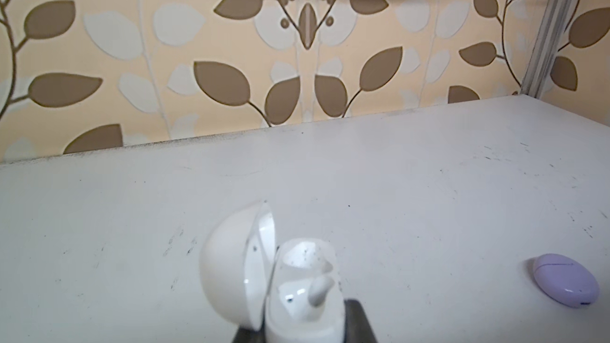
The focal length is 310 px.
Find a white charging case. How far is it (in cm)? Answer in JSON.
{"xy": [279, 288], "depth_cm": 8.2}
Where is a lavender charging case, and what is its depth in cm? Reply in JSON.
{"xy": [565, 279], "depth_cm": 28.7}
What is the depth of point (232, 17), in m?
0.547
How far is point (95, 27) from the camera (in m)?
0.495
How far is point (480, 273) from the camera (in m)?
0.316
